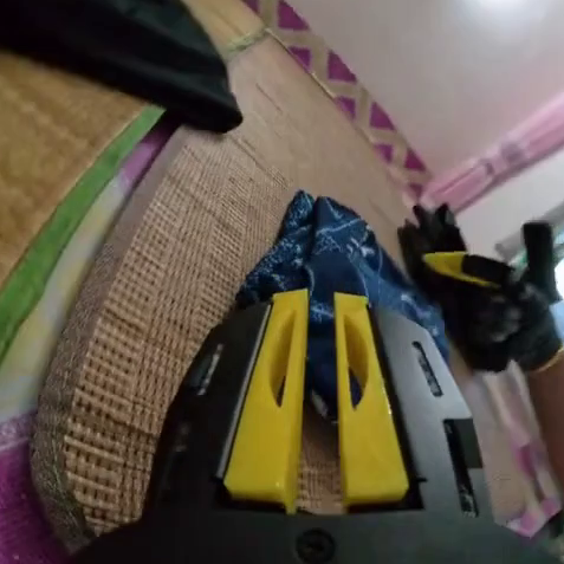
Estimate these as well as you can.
Prompt: what depth is the surface at (466,200) at
Options: 79 in | 171 in
Response: 79 in

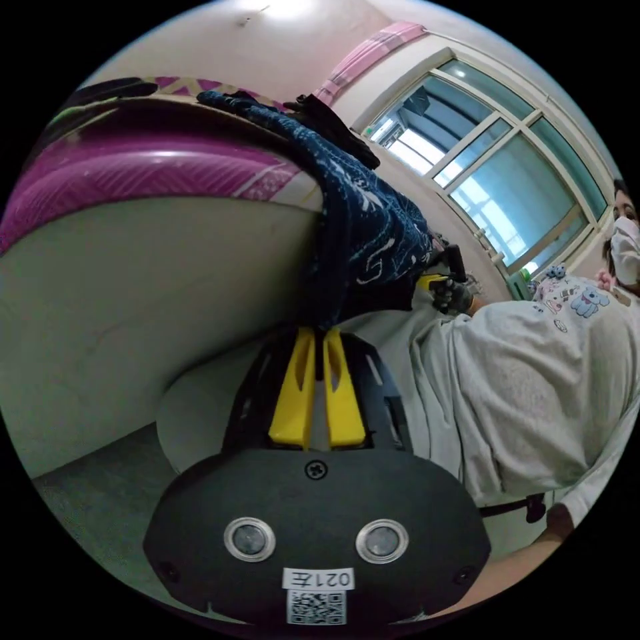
Prompt: what depth is the surface at (336,402) at
[inches] No need to be exact.
Response: 3 in

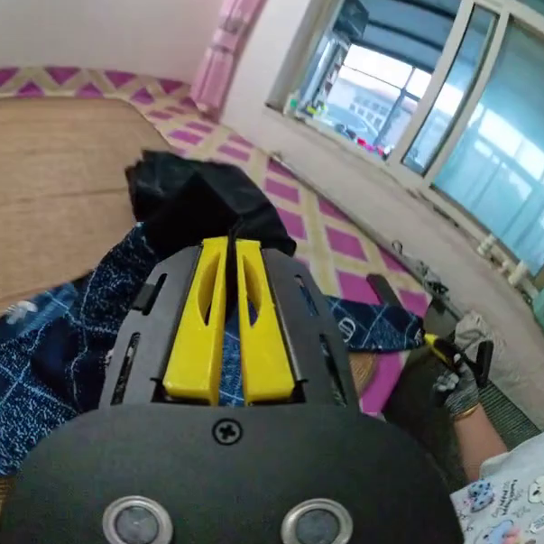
Prompt: what depth is the surface at (258,112) at
Options: 59 in | 208 in | 110 in
Response: 59 in

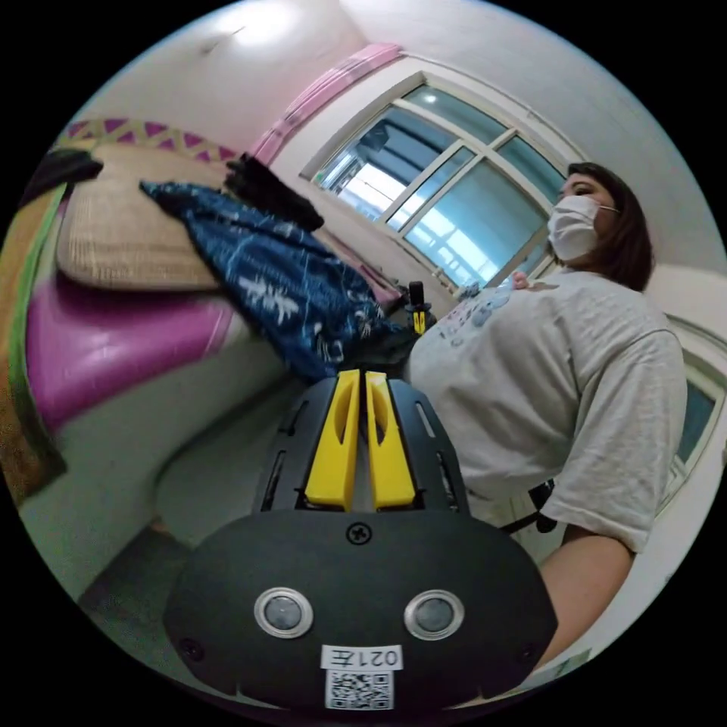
Prompt: what depth is the surface at (401,214) at
Options: 31 in | 58 in
Response: 58 in

